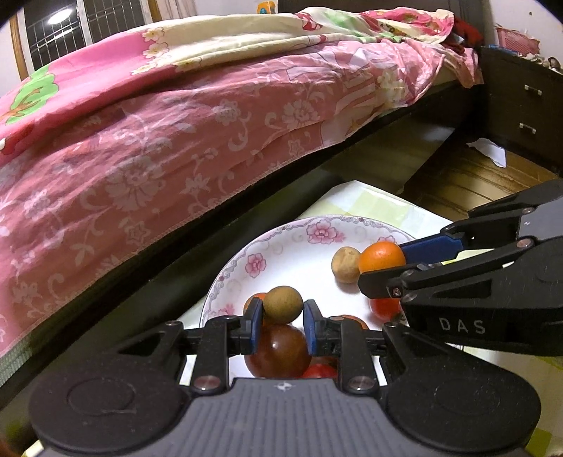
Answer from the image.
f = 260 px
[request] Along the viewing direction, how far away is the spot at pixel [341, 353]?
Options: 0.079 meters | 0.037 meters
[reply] 0.079 meters
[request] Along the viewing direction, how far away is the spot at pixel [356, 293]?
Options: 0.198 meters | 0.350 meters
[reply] 0.198 meters
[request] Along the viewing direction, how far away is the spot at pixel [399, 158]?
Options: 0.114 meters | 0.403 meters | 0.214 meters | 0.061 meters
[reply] 0.403 meters
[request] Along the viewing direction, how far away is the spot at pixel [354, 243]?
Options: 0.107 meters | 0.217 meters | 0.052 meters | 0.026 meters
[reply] 0.217 meters
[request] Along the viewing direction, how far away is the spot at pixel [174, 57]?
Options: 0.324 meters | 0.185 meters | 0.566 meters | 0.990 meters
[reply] 0.185 meters
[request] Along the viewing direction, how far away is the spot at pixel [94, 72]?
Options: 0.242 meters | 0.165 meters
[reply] 0.165 meters
